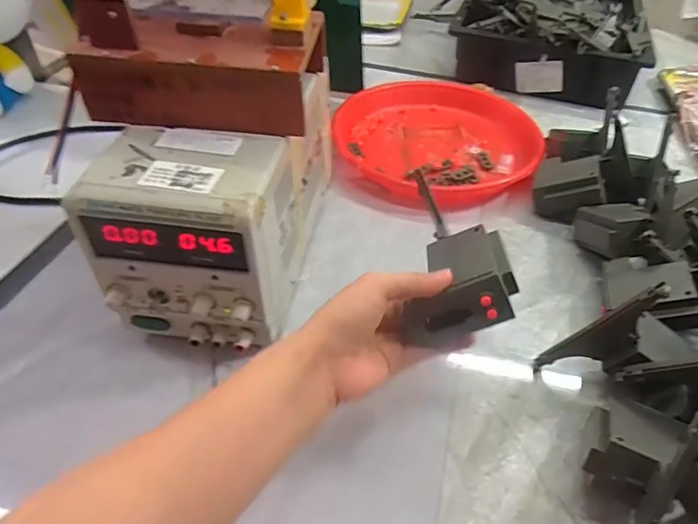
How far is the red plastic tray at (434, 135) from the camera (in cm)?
70.1
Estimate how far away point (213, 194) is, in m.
0.420
